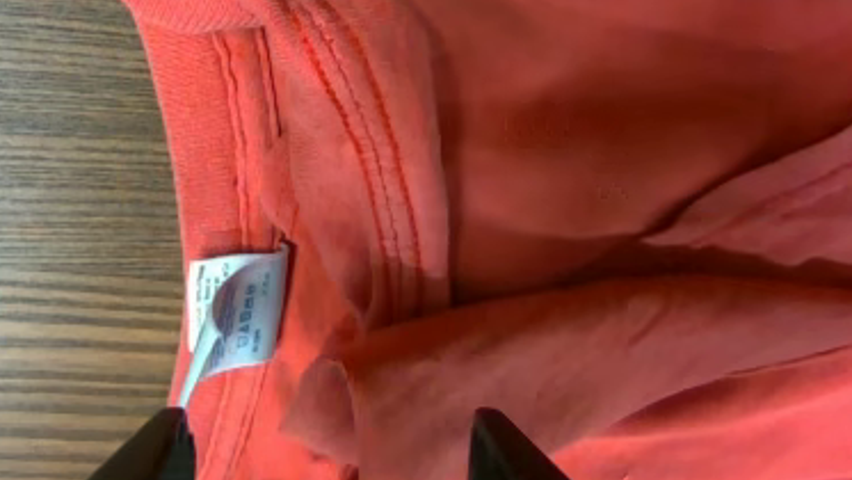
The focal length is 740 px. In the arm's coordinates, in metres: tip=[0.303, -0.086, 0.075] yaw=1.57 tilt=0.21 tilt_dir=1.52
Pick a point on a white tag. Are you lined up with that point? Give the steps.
White tag: at (236, 282)
Going straight down, the gripper lands at: (259, 175)
Gap right in the picture ~ -0.007 m
Gap up in the picture ~ -0.025 m
Picture right, in the arm's axes = (cos(yaw), sin(yaw)) = (cos(1.57), sin(1.57)) = (0.001, 1.000)
Picture up, in the arm's axes = (-sin(yaw), cos(yaw)) = (-1.000, 0.001)
Move = gap right * picture right + gap up * picture up = -0.007 * (0.001, 1.000) + (-0.025) * (-1.000, 0.001) = (0.025, -0.007) m
Goal = tip + move = (0.303, -0.086) + (0.025, -0.007) = (0.328, -0.093) m
Length of the move = sqrt(0.025**2 + (-0.007)**2) = 0.026 m
Lined up (within 0.02 m)? 0.026 >= 0.02, so no
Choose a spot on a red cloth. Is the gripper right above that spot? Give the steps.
Red cloth: at (658, 190)
Going straight down, the gripper lands at: (259, 175)
Gap right in the picture ~ 0.102 m
Gap up in the picture ~ -0.013 m
Picture right, in the arm's axes = (cos(yaw), sin(yaw)) = (cos(1.57), sin(1.57)) = (0.001, 1.000)
Picture up, in the arm's axes = (-sin(yaw), cos(yaw)) = (-1.000, 0.001)
Move = gap right * picture right + gap up * picture up = 0.102 * (0.001, 1.000) + (-0.013) * (-1.000, 0.001) = (0.013, 0.102) m
Goal = tip + move = (0.303, -0.086) + (0.013, 0.102) = (0.316, 0.016) m
Length of the move = sqrt(0.013**2 + 0.102**2) = 0.103 m
Lined up (within 0.02 m)? 0.103 >= 0.02, so no
